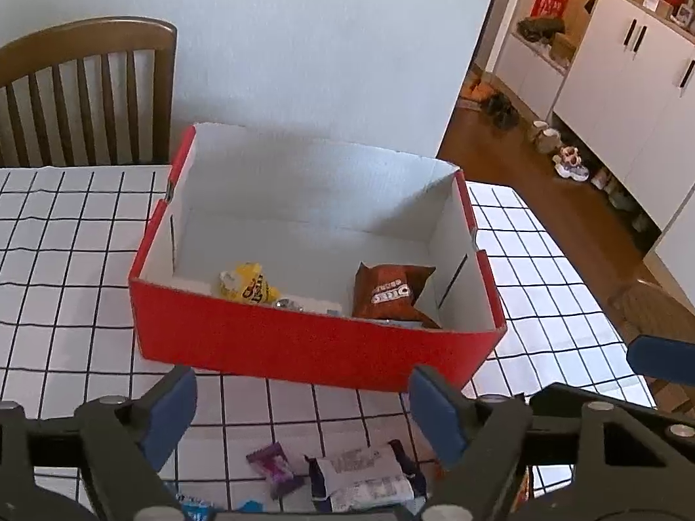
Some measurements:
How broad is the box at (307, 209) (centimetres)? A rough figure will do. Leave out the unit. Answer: 28
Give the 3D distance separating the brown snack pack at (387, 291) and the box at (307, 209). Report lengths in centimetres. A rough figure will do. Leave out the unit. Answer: 15
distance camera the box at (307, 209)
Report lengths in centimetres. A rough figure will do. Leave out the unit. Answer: 53
